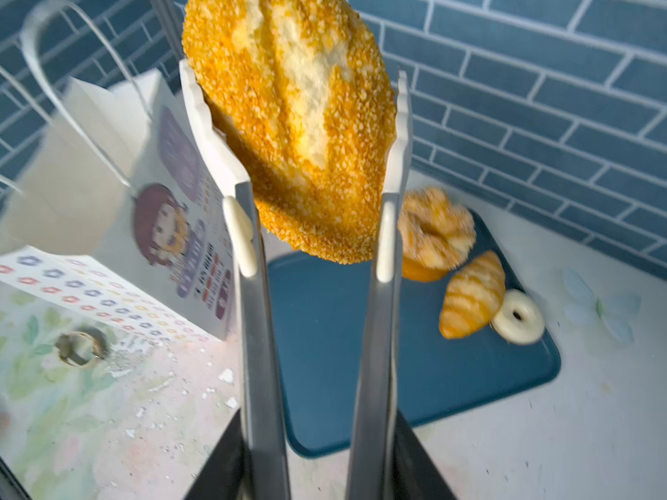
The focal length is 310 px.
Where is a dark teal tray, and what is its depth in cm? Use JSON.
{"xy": [453, 375], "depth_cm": 42.7}
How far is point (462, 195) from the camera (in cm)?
56.2
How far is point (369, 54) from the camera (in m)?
0.12
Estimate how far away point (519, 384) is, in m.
0.42
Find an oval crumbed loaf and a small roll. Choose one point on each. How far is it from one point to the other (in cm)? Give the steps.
Oval crumbed loaf: pixel (279, 46), depth ≈ 10.7 cm
Small roll: pixel (518, 323), depth ≈ 42.1 cm
Difference across the image ≈ 33.2 cm
Depth difference = 42.1 − 10.7 = 31.4 cm
Straight-line distance = √(difference across the image² + depth difference²) = √(33.2² + 31.4²) = 45.7 cm
